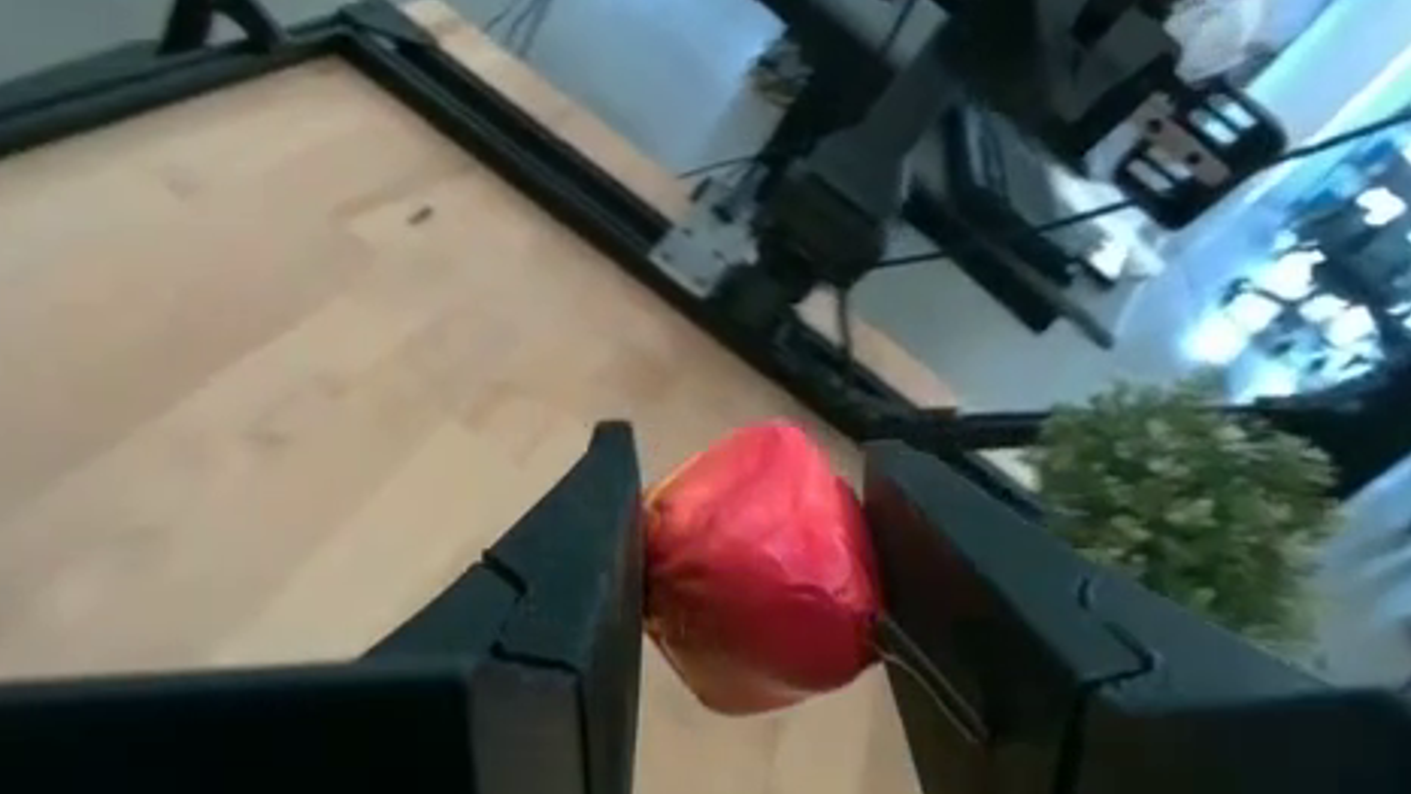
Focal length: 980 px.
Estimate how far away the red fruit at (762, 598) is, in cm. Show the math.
Actual size ≈ 2.6 cm
Edge pixels: (712, 446), (797, 702)
Size in the image = √((797 − 712)² + (702 − 446)²) = 270 px
Distance from the camera = focal length × actual size ÷ size in the image = 980 × 2.6 ÷ 270 = 9.4 cm
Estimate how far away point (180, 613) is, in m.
0.375
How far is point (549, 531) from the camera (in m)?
0.081
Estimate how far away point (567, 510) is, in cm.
8.6
